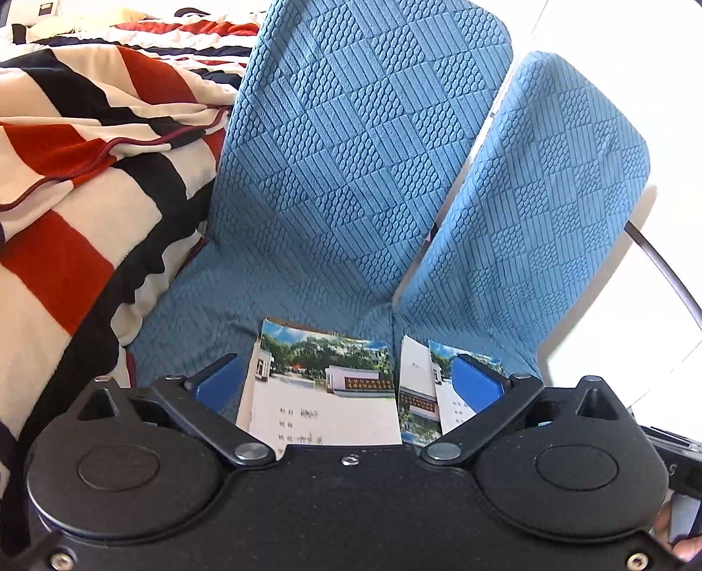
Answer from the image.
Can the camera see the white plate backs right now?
No.
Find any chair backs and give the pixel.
360,132
